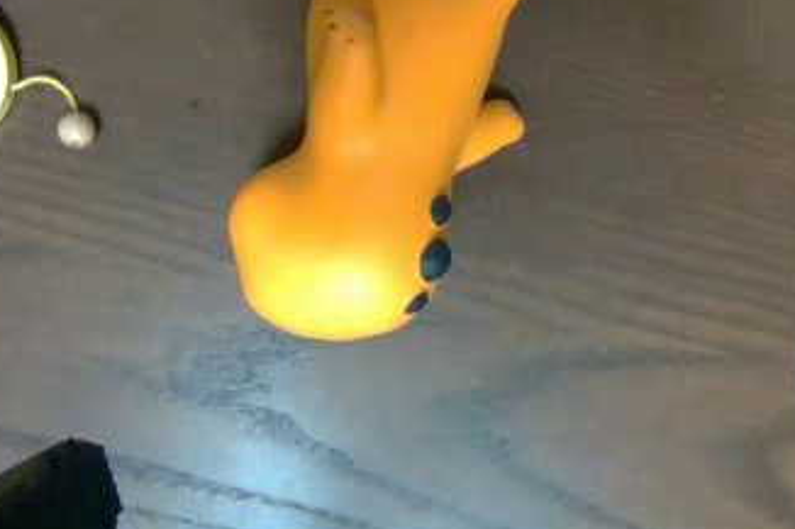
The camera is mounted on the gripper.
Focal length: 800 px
* **gripper tip distance to the orange animal toy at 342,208:** 140 millimetres
* **forward distance from the fingertips along the gripper's axis to the eye at 435,254:** 134 millimetres
* **sideways move to the eye at 435,254:** left by 12 millimetres
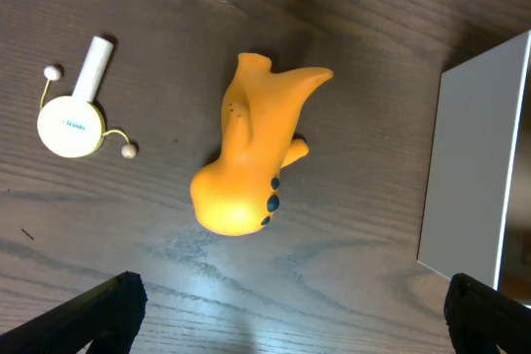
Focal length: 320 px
* **gripper tip distance to the eye at 273,201:** 143 millimetres
* **forward distance from the fingertips along the gripper's axis to the orange animal toy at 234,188:** 130 millimetres
* **sideways move to the orange animal toy:** left by 39 millimetres
